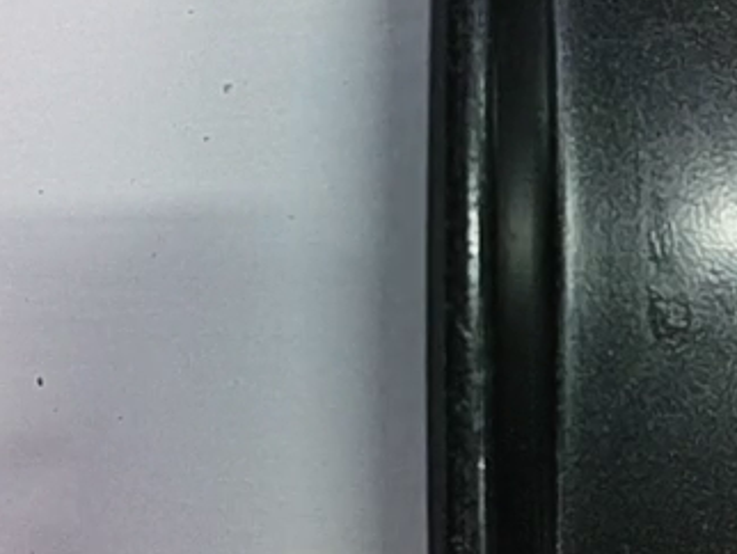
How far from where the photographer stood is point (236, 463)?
0.346 ft

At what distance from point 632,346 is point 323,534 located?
0.049m

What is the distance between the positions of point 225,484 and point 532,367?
0.150 feet

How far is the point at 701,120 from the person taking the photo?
0.094m

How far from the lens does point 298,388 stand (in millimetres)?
104

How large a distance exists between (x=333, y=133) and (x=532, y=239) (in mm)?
30

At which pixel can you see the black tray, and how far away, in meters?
(472,161), 0.080 meters

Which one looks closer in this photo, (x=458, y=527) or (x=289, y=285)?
(x=458, y=527)

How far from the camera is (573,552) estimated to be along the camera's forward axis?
0.096 metres

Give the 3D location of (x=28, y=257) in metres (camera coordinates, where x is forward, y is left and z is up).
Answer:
(0.112, 0.052, 0.002)

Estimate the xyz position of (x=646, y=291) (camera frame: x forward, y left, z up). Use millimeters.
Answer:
(95, -35, -2)

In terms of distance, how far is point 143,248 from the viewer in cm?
10.8

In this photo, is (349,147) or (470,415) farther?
(349,147)

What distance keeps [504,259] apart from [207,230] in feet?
0.140

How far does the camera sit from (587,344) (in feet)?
0.315

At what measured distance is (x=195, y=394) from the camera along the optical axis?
0.350 feet

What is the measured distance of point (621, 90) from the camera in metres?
0.096
